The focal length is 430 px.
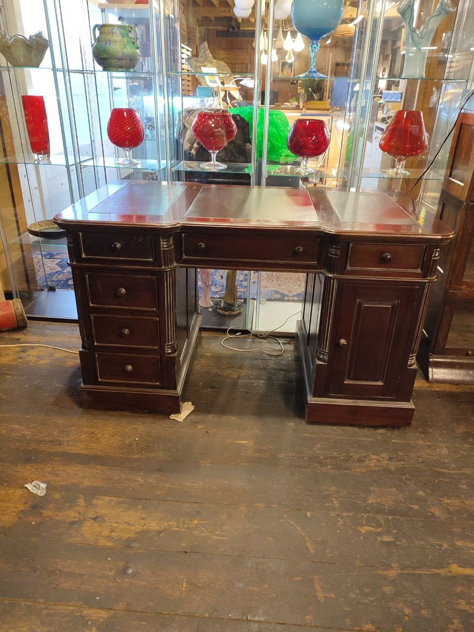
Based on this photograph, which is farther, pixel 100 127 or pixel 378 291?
pixel 100 127

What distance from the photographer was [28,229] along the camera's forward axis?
8.05 feet

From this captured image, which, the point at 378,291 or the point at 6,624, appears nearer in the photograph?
the point at 6,624

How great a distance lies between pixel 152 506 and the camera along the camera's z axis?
1.46 meters

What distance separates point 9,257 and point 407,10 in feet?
7.89

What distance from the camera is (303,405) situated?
6.47ft

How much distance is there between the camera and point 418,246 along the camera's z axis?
1553 mm

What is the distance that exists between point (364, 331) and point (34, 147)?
1896mm

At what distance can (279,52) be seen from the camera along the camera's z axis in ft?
6.83

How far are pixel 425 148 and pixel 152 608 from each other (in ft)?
6.84

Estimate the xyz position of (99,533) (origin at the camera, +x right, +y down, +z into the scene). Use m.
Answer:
(-0.43, 0.68, 1.36)

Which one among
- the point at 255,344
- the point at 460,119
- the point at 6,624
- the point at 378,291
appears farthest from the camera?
the point at 255,344

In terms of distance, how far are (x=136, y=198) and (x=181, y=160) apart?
0.62 meters

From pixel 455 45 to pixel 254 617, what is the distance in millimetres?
2362

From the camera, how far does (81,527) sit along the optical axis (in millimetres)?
1384

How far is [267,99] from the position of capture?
2.04 m

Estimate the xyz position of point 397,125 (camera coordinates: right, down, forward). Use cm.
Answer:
(71, -85, 193)

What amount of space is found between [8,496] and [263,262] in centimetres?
121

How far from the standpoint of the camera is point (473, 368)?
2.15 metres

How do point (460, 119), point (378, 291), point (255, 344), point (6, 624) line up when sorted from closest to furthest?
point (6, 624), point (378, 291), point (460, 119), point (255, 344)

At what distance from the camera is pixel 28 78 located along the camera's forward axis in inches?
106

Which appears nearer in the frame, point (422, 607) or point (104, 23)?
point (422, 607)

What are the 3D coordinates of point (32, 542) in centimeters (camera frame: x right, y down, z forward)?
(-62, 69, 133)
